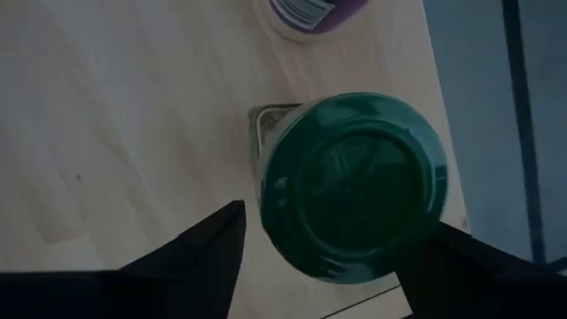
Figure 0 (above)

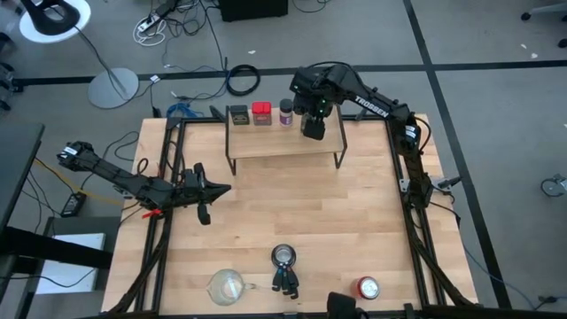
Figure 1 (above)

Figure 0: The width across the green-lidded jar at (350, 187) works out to 0.045 m.
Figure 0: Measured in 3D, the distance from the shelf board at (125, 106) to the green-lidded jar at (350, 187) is 0.133 m.
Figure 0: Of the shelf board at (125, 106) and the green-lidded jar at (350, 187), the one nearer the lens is the green-lidded jar.
